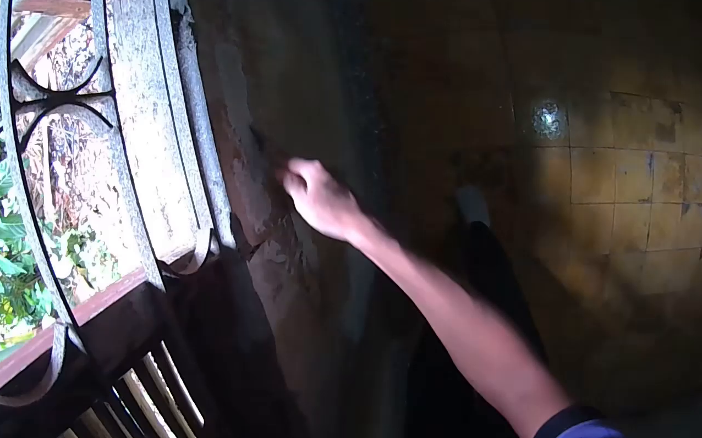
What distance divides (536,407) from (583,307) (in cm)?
122.3

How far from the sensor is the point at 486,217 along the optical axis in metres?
1.086

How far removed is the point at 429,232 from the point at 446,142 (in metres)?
0.308

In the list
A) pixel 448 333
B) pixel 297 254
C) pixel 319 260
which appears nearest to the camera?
pixel 448 333

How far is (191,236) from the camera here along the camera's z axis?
36.2 centimetres

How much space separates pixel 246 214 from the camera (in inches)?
15.71

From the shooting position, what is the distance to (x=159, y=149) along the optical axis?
1.114 ft

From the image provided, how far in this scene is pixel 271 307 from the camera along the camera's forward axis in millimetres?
436

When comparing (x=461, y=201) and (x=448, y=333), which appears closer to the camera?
(x=448, y=333)

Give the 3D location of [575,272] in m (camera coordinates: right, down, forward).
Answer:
(0.890, 0.178, 1.107)

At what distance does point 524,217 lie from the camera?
3.551 ft

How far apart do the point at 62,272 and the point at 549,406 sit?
2283mm

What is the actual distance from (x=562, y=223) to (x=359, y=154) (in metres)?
0.778

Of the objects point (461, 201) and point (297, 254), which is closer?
point (297, 254)

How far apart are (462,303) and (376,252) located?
0.101 meters

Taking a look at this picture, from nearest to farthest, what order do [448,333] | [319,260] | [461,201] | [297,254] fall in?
[448,333]
[297,254]
[319,260]
[461,201]

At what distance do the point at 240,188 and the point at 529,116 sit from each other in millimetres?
981

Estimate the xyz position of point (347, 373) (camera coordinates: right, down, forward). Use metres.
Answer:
(-0.005, 0.369, 0.752)

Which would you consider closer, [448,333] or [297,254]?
[448,333]

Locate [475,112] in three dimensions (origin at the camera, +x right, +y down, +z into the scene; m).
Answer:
(0.402, -0.351, 1.002)

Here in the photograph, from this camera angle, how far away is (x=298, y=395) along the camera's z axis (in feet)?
1.539

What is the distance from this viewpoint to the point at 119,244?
1.615m

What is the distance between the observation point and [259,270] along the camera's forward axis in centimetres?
42.3
